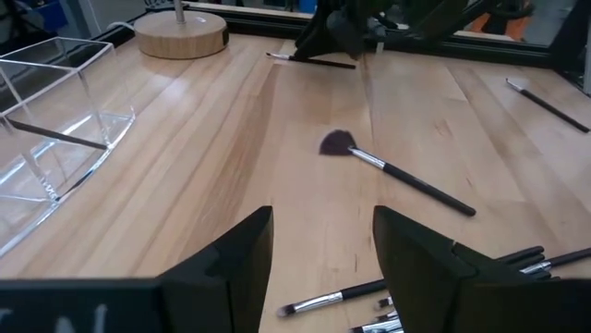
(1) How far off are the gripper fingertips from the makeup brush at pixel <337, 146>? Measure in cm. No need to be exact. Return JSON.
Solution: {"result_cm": 20}
